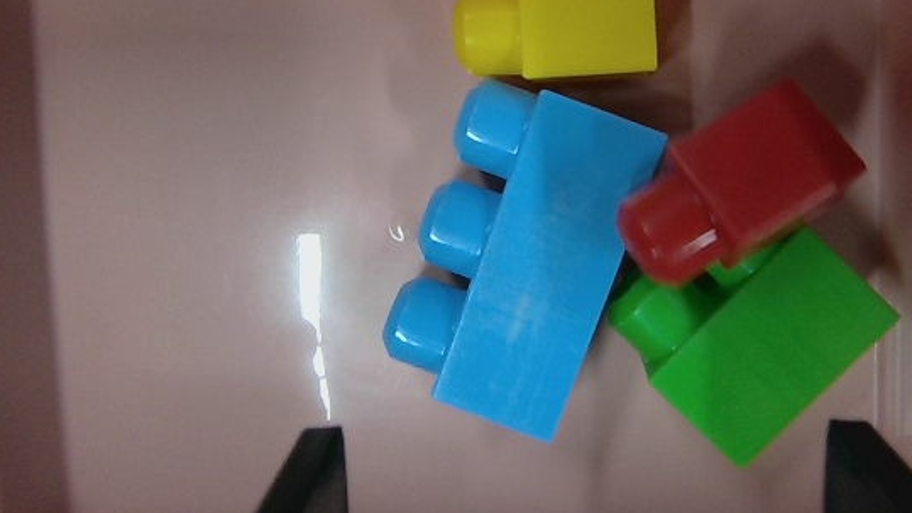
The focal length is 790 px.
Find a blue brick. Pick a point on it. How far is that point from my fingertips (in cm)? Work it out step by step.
Where the fingertips would meet: pixel (581, 442), depth ≈ 16.0 cm
Blue brick: pixel (540, 249), depth ≈ 21.8 cm
Forward = object depth - fingertip depth = 21.8 - 16.0 = 5.8 cm
Right of the fingertips ≈ -0.7 cm
Down from the fingertips ≈ -3.3 cm
Total distance = sqrt(forward^2 + right^2 + down^2) = sqrt(5.8^2 + (-0.7)^2 + (-3.3)^2) = 6.7 cm
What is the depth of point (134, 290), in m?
0.261
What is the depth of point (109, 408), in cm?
26.7
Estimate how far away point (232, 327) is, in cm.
26.1
